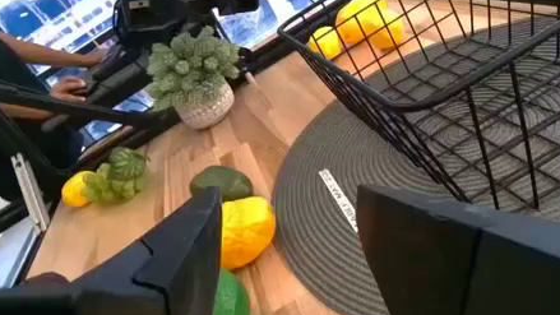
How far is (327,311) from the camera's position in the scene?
0.294 meters

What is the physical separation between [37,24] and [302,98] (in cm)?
159.2

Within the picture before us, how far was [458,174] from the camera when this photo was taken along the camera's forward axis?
0.332 m

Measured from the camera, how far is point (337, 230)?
348 mm

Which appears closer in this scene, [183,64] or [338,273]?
[338,273]

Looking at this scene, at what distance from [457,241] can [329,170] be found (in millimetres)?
349

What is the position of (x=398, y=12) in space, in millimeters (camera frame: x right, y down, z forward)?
(187, -231, 652)

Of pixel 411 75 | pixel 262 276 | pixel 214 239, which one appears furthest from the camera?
pixel 411 75

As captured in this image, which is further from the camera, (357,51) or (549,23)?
(357,51)

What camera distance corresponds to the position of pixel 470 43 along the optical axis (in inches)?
18.49

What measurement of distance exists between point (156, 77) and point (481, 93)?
17.06 inches

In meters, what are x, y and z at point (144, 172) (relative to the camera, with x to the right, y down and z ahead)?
(-0.197, 0.022, 0.591)

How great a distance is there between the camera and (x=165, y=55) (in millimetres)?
599

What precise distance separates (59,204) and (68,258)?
215mm

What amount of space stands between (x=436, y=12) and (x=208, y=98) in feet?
1.147

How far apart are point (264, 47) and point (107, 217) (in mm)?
426

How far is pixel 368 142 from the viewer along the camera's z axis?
42.3cm

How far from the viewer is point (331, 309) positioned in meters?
0.294

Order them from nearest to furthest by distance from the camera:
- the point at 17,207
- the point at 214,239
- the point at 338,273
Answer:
1. the point at 214,239
2. the point at 338,273
3. the point at 17,207

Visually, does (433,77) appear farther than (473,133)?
Yes

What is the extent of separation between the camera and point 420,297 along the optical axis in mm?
77

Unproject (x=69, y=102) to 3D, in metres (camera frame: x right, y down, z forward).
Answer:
(-0.365, -0.095, 0.687)

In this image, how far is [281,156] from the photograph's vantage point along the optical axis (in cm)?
48.6
